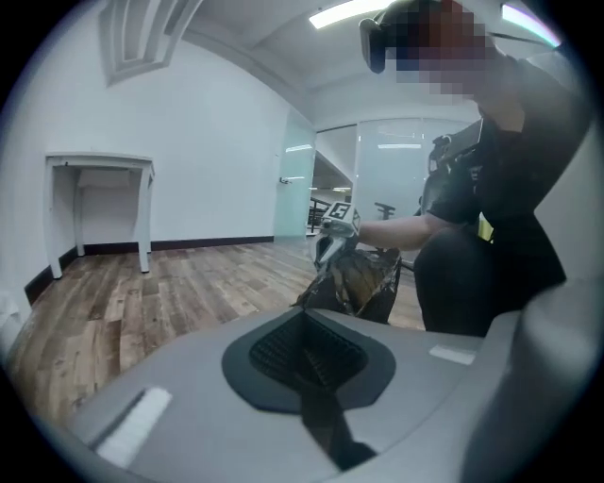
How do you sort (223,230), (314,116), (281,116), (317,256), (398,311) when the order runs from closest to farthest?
1. (317,256)
2. (398,311)
3. (223,230)
4. (281,116)
5. (314,116)

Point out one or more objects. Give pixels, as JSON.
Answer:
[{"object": "white table", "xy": [144, 217]}, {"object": "bag", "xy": [363, 280]}]

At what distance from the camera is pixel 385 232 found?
0.378 meters

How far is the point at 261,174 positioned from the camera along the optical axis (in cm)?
201.9

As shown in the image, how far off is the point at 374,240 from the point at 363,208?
221.1cm

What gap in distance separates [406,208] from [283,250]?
201.0cm

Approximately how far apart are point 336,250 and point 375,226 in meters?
0.152

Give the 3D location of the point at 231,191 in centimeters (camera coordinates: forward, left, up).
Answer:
(172.1, 90.7, 63.7)

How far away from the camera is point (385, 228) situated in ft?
1.243

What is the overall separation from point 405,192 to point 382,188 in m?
0.376

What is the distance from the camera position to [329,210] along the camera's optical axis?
40.2cm

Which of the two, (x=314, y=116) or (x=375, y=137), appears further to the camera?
(x=314, y=116)

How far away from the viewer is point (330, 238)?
1.253 ft

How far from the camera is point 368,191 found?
2.257 m

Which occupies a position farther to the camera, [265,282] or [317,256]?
[265,282]

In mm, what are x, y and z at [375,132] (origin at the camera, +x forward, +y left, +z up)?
(2020, -1332, 1910)

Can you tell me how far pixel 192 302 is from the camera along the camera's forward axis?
1.940 ft

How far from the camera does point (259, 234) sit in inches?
86.51
